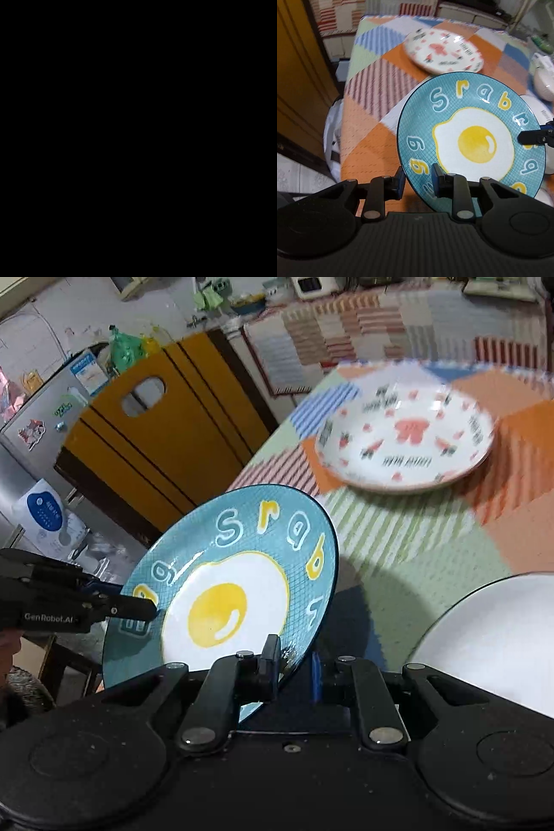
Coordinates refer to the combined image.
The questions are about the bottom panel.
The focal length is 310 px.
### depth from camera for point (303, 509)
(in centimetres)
Looks like 19.5 cm.

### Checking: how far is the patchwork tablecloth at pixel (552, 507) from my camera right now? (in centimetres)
21.0 cm from the camera.

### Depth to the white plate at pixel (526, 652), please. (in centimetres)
The white plate at pixel (526, 652) sits about 14.8 cm away.

